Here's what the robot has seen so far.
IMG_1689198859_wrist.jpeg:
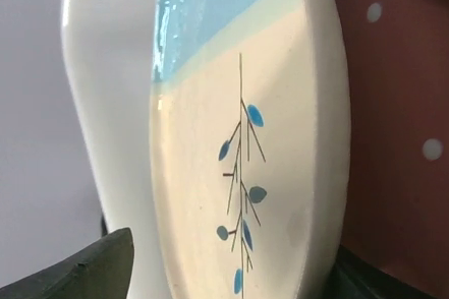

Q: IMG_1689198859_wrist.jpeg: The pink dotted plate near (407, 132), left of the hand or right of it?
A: right
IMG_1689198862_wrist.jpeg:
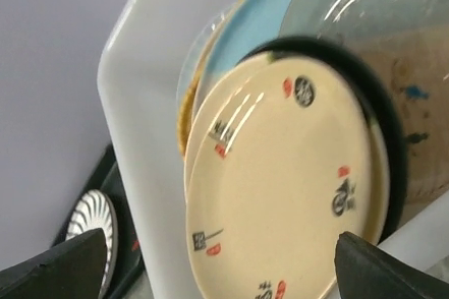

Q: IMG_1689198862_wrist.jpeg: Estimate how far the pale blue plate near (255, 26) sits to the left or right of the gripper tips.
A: right: 2.0 cm
